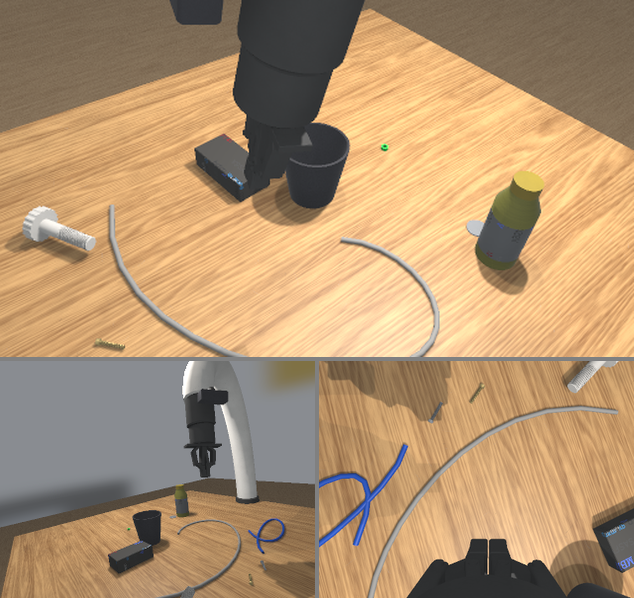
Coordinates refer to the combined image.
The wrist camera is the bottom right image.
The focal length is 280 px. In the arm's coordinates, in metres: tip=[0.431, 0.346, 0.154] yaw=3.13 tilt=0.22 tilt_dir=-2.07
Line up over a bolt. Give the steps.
Bolt: at (435, 413)
Going straight down, the gripper lands at: (473, 516)
Gap right in the image ≈ -0.049 m
Gap up in the image ≈ 0.120 m
Image right, in the arm's axes = (cos(yaw), sin(yaw)) = (cos(3.13), sin(3.13)) = (-1.000, 0.012)
Image up, in the arm's axes = (-sin(yaw), cos(yaw)) = (-0.012, -1.000)
Move = gap right × image right + gap up × image up = -0.049 × (-1.000, 0.012) + 0.120 × (-0.012, -1.000) = (0.048, -0.121) m
Target = tip + move = (0.431, 0.346) + (0.048, -0.121) = (0.479, 0.225) m
Length of the move = √(0.048² + (-0.121)²) = 0.130 m
Already lined up (within 0.02 m)? 0.130 ≥ 0.02, so no
